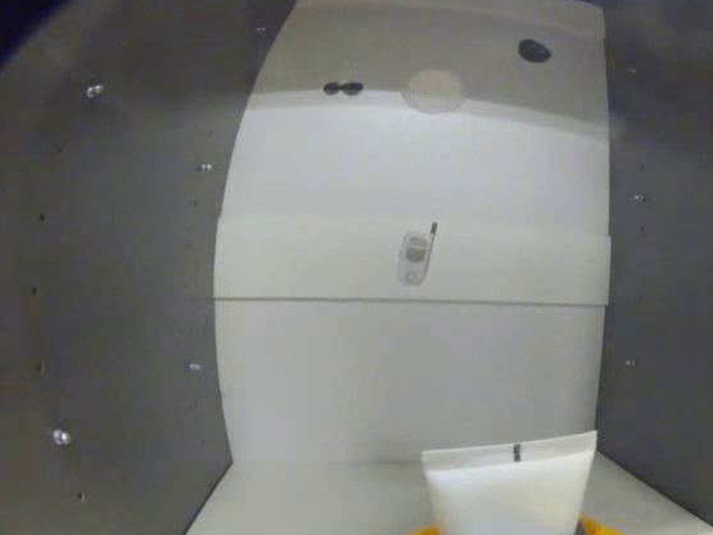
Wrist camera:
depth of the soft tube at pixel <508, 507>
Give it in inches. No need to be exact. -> 3 in.
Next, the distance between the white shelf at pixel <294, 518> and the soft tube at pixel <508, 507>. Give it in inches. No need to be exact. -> 9 in.
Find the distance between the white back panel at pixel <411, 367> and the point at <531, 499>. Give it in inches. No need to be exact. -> 10 in.
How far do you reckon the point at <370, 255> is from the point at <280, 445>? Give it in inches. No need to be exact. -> 8 in.
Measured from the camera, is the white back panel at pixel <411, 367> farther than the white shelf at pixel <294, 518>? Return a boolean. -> True
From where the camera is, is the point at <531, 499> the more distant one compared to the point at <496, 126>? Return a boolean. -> False
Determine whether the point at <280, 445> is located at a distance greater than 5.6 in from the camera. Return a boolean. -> True
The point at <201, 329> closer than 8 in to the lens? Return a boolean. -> False
